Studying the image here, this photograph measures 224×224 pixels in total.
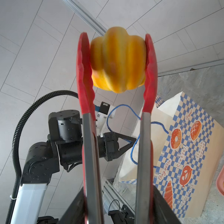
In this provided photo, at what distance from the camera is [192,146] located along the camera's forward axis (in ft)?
1.064

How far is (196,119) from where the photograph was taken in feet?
1.060

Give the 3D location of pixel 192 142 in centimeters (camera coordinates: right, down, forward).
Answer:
(21.7, 7.7, 32.2)

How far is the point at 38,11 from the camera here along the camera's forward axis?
586 millimetres

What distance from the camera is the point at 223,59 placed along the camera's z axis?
517mm

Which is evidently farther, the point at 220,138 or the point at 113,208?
the point at 113,208

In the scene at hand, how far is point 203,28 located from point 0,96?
0.841 m

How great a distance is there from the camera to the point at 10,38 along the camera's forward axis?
1.829ft

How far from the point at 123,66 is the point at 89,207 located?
0.108 m

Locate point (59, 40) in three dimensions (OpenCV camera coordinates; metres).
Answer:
(-0.248, -0.316, 0.632)

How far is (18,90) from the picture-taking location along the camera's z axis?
58.5 cm

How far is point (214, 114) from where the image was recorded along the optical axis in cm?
45.7

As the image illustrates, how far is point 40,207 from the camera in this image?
290mm

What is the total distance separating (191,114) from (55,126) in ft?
1.087

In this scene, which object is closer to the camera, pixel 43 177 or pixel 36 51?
pixel 43 177

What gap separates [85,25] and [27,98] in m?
0.439
